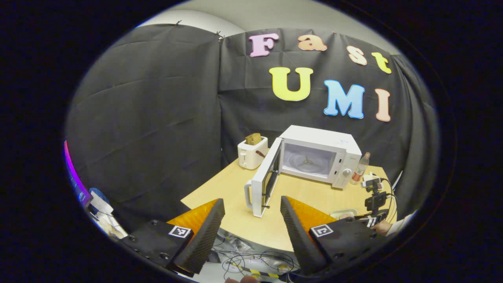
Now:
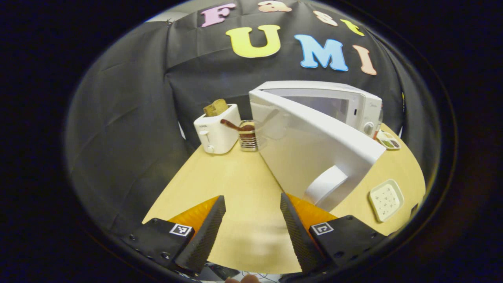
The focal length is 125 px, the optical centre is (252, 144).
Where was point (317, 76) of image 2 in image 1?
[335, 123]
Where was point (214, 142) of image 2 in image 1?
[247, 161]
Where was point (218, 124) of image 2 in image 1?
[253, 152]
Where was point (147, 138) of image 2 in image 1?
[194, 143]
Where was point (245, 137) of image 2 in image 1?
hidden
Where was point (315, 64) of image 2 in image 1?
[335, 112]
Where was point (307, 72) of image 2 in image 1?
[327, 119]
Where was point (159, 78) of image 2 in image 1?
[212, 97]
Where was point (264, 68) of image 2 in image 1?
[294, 111]
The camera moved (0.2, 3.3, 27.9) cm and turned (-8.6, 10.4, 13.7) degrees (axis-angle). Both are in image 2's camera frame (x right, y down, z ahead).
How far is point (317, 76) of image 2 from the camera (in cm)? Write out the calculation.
Match in image 1: (335, 123)
Lens distortion: too large to triangulate
Estimated depth ≈ 61.3 cm
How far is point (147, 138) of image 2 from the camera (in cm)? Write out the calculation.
Match in image 1: (194, 143)
Lens distortion: too large to triangulate
Estimated depth ≈ 55.2 cm
